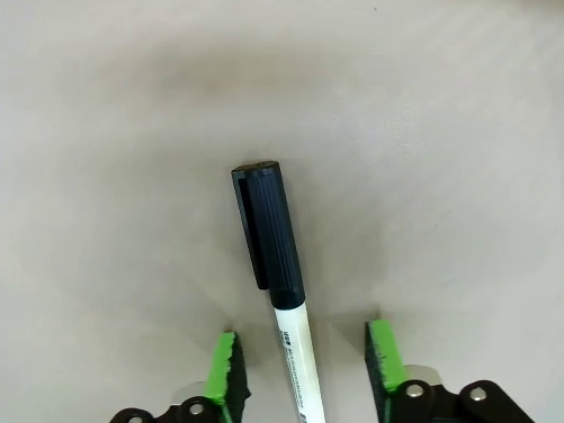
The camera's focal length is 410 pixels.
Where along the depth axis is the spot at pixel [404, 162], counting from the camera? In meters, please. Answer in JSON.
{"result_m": 0.138}

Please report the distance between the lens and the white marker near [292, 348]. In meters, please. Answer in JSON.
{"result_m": 0.149}

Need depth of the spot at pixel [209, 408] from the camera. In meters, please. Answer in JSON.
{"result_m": 0.097}

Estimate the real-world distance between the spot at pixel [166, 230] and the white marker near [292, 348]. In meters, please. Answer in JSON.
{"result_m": 0.065}

